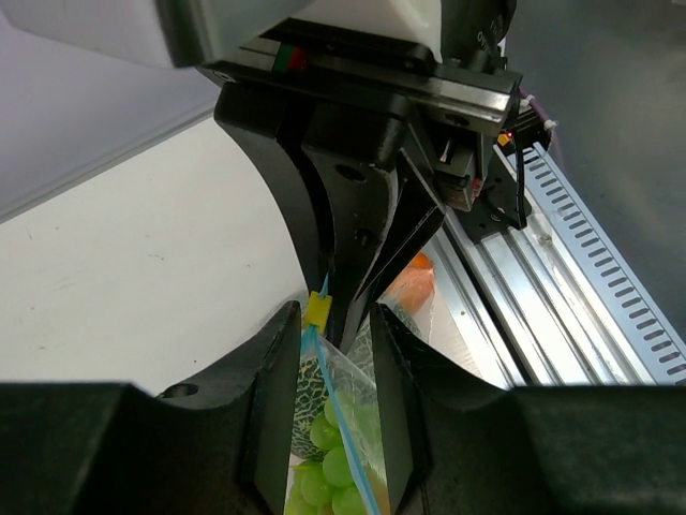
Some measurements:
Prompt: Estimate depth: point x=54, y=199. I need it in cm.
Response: 61 centimetres

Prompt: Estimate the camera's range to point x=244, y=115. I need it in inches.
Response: 4 inches

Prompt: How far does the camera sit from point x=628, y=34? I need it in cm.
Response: 48 centimetres

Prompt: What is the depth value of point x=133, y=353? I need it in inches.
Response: 19 inches

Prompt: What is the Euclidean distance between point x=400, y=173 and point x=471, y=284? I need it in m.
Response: 0.35 metres

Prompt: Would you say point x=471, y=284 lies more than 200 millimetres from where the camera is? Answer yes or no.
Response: Yes

